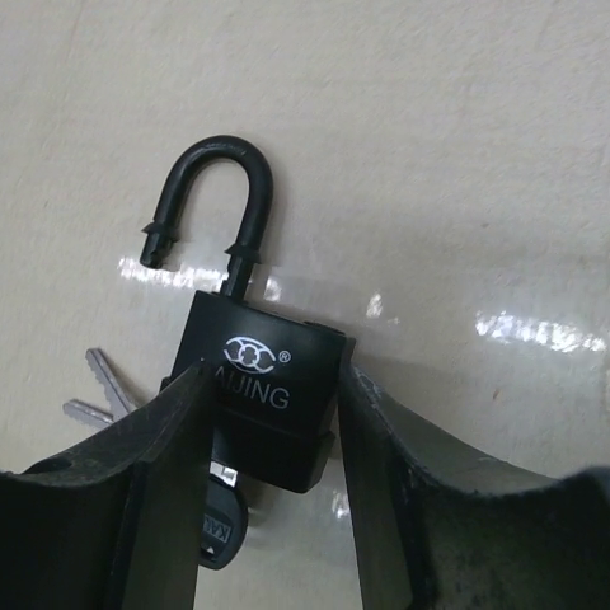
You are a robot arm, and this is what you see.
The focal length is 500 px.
Question: Could you say whether the black KAIJING padlock or the shackle is closer to the end effector tips?
Answer: the black KAIJING padlock

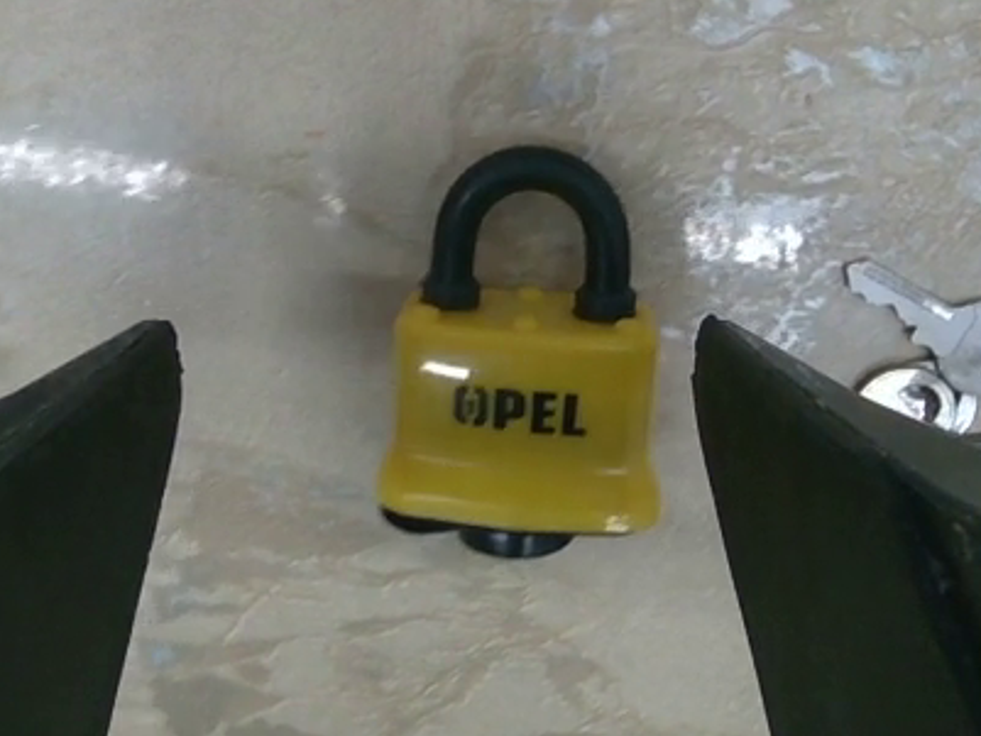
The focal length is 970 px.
Question: Could you say whether the black round stub @ (x=510, y=544) or the yellow OPEL padlock is closer to the end effector tips?
Answer: the yellow OPEL padlock

